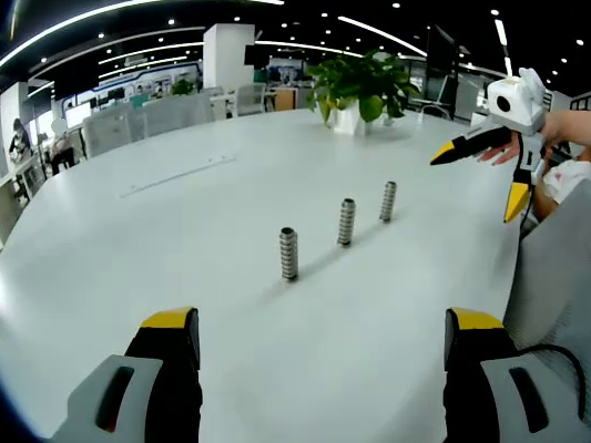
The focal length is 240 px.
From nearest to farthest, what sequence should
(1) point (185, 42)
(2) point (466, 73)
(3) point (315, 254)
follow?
1. (3) point (315, 254)
2. (2) point (466, 73)
3. (1) point (185, 42)

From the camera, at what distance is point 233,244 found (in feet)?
0.91

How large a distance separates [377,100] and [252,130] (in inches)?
17.84

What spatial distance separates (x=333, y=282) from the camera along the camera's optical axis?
0.22 meters

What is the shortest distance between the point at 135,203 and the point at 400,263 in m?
0.45

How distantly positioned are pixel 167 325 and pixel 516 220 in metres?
0.51

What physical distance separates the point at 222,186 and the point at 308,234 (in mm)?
206

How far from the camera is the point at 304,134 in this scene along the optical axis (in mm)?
720

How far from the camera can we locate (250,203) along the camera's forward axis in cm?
35.7

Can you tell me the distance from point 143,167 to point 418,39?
6.68 metres

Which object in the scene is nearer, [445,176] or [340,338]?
[340,338]

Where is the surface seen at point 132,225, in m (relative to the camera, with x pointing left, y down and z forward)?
(0.260, 0.009, 0.308)

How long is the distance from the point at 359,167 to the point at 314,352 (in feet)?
1.31

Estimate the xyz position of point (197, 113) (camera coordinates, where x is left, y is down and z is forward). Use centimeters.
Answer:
(49.6, -52.6, 100.8)

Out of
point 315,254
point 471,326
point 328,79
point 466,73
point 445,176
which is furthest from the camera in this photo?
point 466,73

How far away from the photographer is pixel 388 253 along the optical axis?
0.26 metres

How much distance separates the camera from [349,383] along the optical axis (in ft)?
0.45

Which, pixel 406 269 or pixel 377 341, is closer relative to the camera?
pixel 377 341

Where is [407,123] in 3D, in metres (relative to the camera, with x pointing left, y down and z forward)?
(-0.563, -0.499, 1.021)

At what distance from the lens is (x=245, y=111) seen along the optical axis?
2.98 metres

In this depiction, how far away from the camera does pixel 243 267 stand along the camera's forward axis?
0.800 feet

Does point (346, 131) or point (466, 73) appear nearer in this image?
point (346, 131)

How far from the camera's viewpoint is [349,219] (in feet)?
0.82
